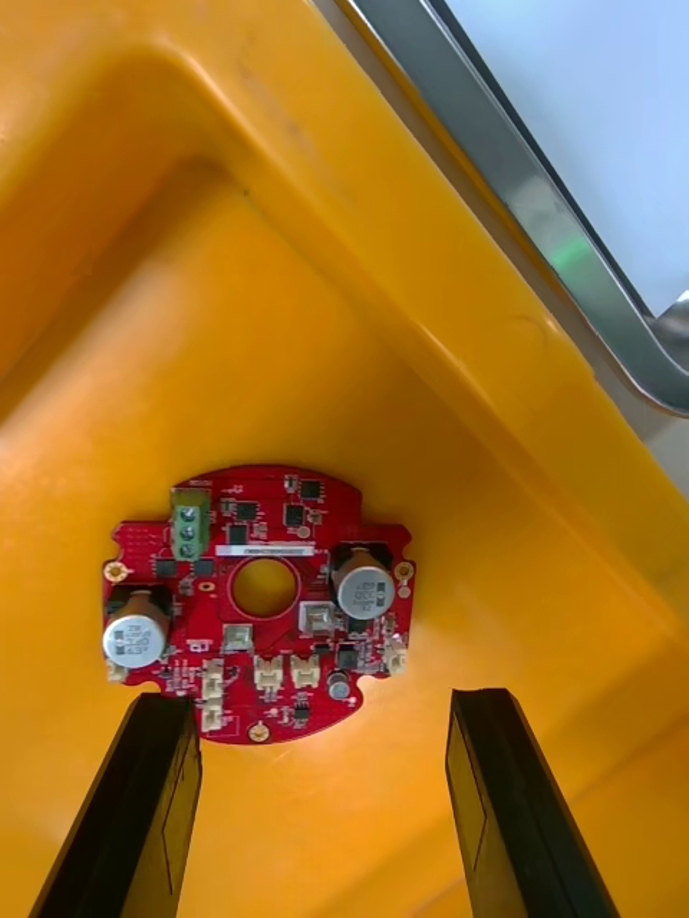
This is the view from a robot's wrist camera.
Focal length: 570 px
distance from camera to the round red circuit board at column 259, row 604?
16.8 cm
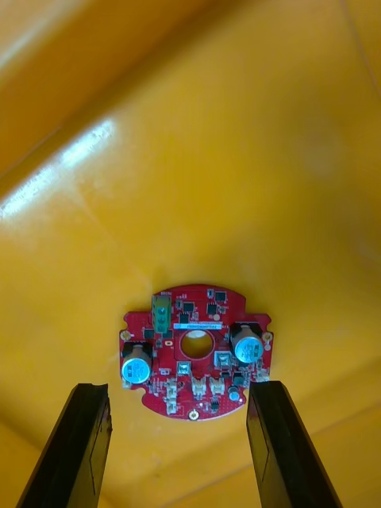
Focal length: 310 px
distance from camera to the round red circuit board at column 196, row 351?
18.9 cm
